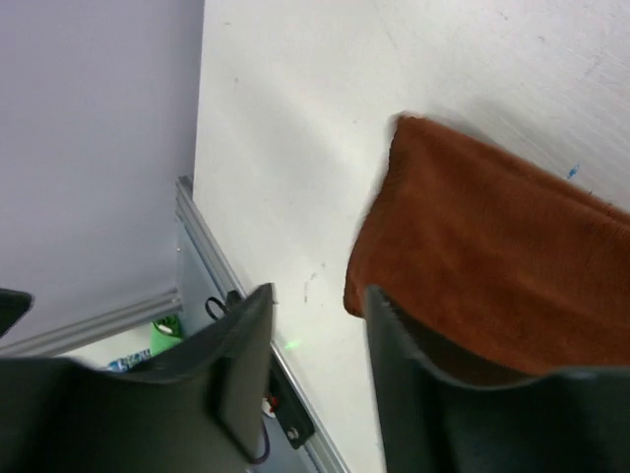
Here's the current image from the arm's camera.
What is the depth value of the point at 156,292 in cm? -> 74.5 cm
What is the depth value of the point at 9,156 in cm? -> 41.5 cm
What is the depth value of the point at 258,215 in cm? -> 39.6 cm
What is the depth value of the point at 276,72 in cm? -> 30.2 cm
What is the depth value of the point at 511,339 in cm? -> 18.0 cm
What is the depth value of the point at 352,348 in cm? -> 32.0 cm
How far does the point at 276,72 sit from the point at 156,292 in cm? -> 57.4 cm
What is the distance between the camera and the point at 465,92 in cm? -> 18.1 cm
